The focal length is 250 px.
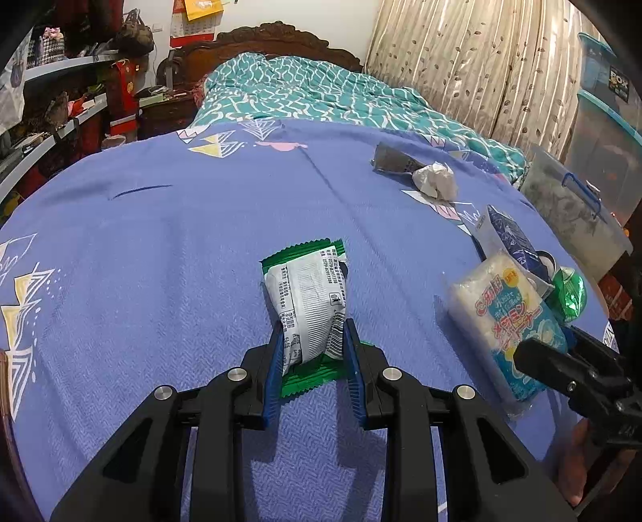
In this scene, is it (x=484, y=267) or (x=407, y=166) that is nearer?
(x=484, y=267)

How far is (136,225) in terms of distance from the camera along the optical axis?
174mm

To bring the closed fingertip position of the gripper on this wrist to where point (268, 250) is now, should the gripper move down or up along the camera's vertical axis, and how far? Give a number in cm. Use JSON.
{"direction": "up", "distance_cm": 4.9}

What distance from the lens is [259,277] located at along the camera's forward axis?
0.527ft

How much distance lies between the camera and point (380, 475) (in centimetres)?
8.8

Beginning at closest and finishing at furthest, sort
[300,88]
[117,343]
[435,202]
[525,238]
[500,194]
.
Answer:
[117,343], [525,238], [435,202], [500,194], [300,88]

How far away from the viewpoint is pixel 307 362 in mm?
114

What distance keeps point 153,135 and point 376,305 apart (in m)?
1.873

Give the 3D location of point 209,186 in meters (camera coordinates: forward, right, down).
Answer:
(0.233, -0.112, -0.089)

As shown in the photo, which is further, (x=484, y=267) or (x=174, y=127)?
(x=174, y=127)

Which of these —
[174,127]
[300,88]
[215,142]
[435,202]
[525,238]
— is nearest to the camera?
[525,238]

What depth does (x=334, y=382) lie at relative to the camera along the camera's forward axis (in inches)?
4.77

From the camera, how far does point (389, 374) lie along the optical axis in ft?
0.255

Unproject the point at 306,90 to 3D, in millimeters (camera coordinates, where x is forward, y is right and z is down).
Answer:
(1081, -47, -981)

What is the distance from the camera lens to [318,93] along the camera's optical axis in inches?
40.05

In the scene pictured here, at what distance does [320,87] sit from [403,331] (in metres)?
1.649

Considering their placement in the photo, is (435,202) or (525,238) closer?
(525,238)

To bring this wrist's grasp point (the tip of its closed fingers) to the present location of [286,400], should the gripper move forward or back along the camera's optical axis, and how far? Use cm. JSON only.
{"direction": "back", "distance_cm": 2.0}

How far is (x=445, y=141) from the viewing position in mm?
527

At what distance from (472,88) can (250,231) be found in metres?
1.719

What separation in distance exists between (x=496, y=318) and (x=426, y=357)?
53 millimetres

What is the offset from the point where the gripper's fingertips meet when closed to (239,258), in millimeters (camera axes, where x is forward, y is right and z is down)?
(39, -53, -43)

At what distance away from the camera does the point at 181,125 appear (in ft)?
4.164

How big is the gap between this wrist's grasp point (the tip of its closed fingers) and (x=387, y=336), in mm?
48

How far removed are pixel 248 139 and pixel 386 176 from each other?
23.7 centimetres

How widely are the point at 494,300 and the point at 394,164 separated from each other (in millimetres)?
264

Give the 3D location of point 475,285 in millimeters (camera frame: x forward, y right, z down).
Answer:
(138, 107, 10)
